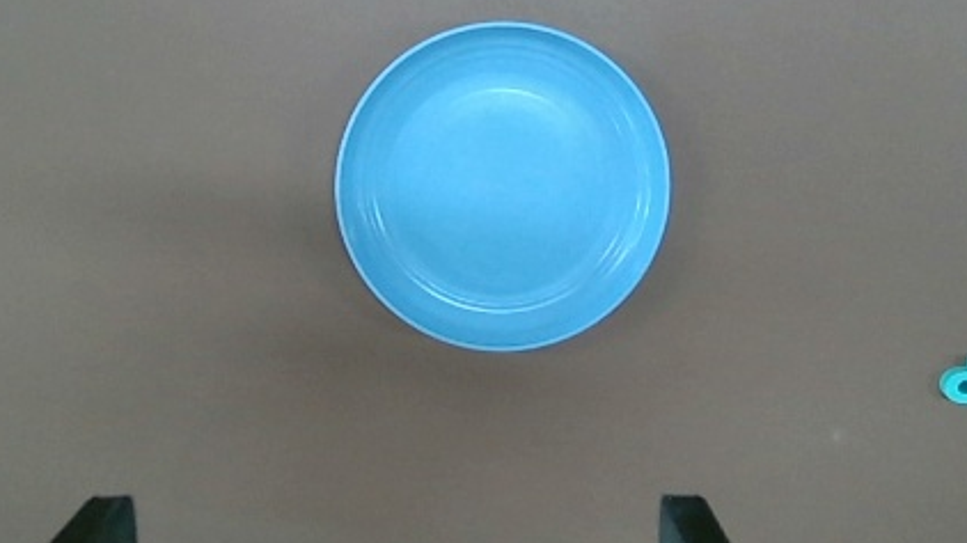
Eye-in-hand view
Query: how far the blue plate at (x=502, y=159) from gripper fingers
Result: 15 in
